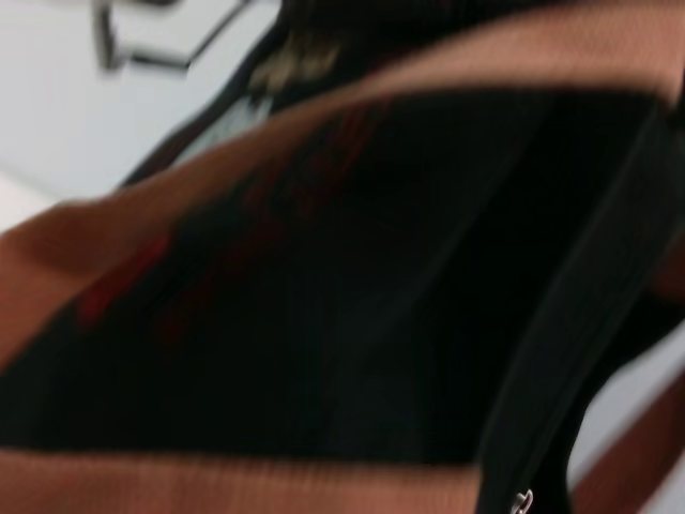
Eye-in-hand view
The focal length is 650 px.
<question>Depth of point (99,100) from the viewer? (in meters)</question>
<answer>0.346 m</answer>
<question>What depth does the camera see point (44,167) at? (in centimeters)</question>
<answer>34.2 cm</answer>
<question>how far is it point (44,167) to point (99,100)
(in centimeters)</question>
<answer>4.5 cm</answer>
